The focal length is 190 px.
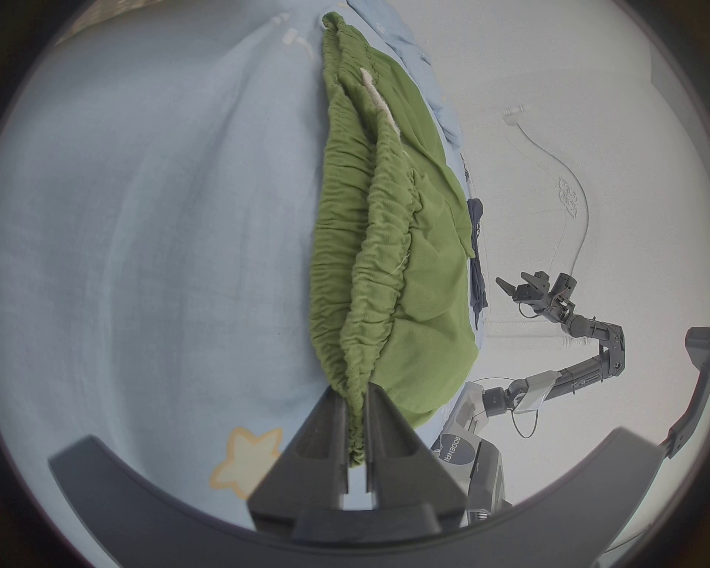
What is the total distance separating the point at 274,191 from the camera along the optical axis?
0.248 ft

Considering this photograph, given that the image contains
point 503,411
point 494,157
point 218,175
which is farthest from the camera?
point 494,157

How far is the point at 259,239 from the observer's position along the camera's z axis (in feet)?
0.231

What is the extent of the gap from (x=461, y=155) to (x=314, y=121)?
1.309m

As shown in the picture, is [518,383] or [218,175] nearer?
[218,175]

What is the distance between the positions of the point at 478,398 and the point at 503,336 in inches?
20.41

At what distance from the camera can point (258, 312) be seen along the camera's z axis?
0.068 m

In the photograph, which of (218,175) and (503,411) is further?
(503,411)

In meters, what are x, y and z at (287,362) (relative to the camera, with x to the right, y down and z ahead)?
(-0.029, 0.033, 0.075)

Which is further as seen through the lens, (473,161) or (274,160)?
(473,161)

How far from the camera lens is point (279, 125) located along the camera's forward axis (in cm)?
7.5

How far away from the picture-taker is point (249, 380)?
62mm

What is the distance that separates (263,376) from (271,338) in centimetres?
1.6

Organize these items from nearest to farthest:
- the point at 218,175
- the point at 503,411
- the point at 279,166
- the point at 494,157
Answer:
the point at 218,175
the point at 279,166
the point at 503,411
the point at 494,157

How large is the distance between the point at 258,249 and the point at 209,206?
2.4 centimetres

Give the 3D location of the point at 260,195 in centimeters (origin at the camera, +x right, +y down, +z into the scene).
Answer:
(-3.9, -3.7, 7.0)

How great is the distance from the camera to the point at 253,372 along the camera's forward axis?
2.51 inches

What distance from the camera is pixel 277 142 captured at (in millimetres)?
76

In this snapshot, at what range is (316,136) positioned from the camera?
94 millimetres

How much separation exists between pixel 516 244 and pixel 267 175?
1.103 m

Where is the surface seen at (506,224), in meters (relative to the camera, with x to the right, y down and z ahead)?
(0.782, -0.310, 0.805)

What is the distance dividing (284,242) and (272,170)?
34mm

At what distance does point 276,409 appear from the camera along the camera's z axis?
0.226 feet
